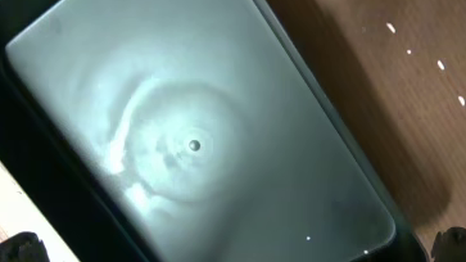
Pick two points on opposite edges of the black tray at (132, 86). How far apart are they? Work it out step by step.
Real size ≈ 18.6 cm
Edge pixels: (55, 227), (305, 67)
Size in the image = sqrt((305 - 55)^2 + (227 - 67)^2) = 297 px
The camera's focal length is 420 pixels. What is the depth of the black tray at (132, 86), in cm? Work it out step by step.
Depth = focal length * real size / size in the image = 420 * 18.6 / 297 = 26.3 cm
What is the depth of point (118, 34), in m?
0.263
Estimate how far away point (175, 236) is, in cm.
29.5
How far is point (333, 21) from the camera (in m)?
0.246
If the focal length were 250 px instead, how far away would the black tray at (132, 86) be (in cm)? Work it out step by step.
Depth = focal length * real size / size in the image = 250 * 18.6 / 297 = 15.7 cm
